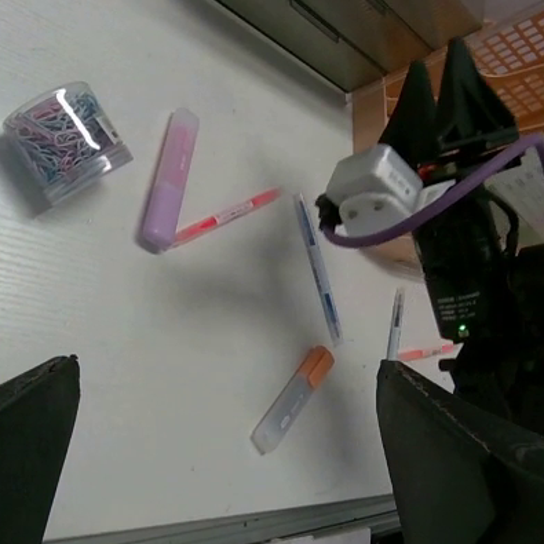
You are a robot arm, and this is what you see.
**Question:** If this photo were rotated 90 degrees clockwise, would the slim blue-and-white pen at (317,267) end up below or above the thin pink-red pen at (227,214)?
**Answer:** Below.

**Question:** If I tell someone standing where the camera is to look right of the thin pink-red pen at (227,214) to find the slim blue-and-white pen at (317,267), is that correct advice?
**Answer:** Yes.

